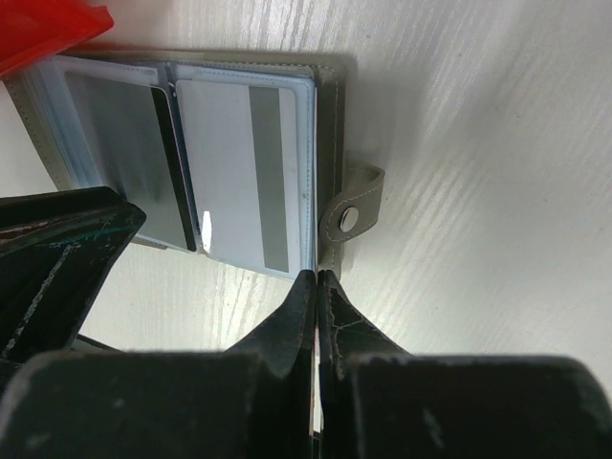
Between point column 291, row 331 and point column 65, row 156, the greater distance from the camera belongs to point column 65, row 156.
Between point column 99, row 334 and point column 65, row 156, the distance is 156 millimeters.
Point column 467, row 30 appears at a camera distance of 137 millimeters.
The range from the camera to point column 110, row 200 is 207 millimeters.
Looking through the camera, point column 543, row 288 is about 180 millimeters away.
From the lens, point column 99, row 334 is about 308 millimeters away.
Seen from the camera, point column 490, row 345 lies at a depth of 206 millimeters.
